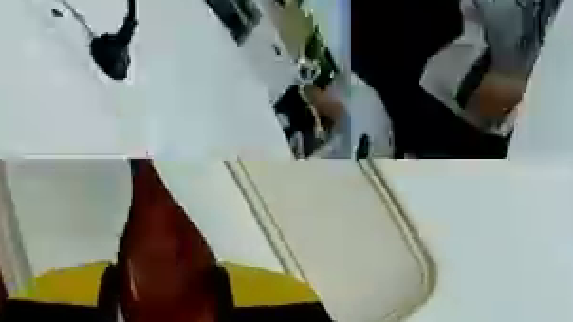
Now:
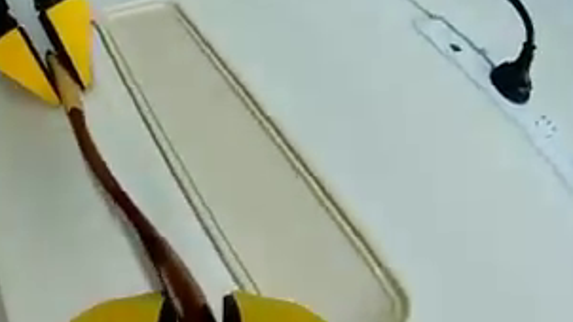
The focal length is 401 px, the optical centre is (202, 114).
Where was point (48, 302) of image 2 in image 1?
hidden
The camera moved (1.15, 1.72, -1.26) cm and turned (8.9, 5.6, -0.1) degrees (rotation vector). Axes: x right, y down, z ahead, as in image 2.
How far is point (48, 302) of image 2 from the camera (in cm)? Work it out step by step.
Match in image 1: hidden, so can't triangulate
Depth ≈ 12.7 cm
